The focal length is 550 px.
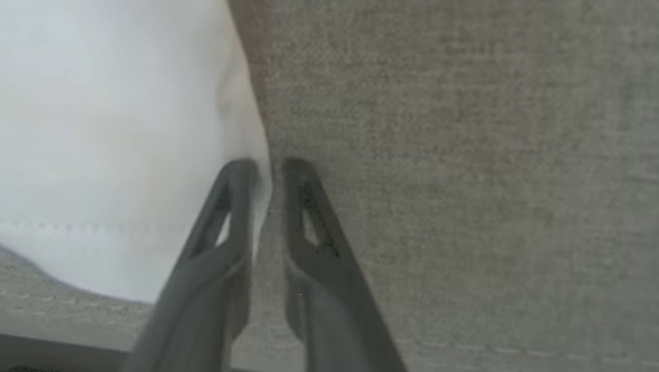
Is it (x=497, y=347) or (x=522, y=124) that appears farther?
(x=497, y=347)

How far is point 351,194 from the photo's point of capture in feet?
0.32

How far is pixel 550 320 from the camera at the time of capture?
102 mm

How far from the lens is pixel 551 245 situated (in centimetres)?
9.5

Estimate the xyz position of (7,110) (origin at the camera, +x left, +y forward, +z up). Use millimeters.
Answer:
(61, 97, 14)

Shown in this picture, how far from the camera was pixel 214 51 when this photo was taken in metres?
0.09

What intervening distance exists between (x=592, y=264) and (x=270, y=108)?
0.06m

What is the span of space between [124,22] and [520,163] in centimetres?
6.9

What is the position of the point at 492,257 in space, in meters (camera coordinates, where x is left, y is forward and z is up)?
(-0.027, 0.098, -0.012)

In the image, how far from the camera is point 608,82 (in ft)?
0.27

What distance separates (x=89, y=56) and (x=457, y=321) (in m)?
0.08

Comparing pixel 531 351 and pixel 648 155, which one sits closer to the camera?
pixel 648 155

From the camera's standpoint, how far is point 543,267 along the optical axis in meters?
0.10

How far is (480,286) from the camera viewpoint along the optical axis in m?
0.10

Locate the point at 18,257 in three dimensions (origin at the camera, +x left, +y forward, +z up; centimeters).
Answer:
(7.2, 12.3, -1.7)

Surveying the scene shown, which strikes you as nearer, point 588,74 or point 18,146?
point 588,74

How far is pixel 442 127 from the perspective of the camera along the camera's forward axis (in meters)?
0.09

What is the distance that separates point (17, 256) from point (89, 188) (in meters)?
0.03

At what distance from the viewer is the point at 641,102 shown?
0.08 m
